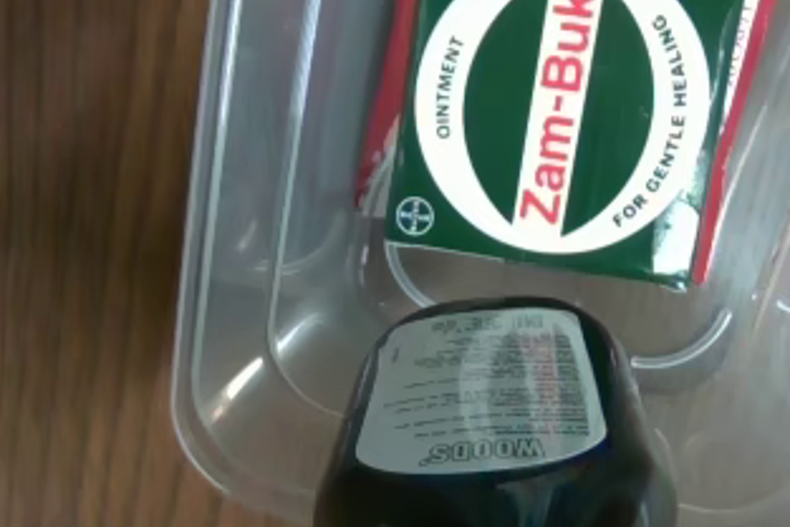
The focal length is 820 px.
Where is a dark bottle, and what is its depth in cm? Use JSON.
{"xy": [495, 513], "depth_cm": 9.6}
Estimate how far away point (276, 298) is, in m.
0.17
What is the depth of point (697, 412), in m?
0.24
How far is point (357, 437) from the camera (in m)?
0.11
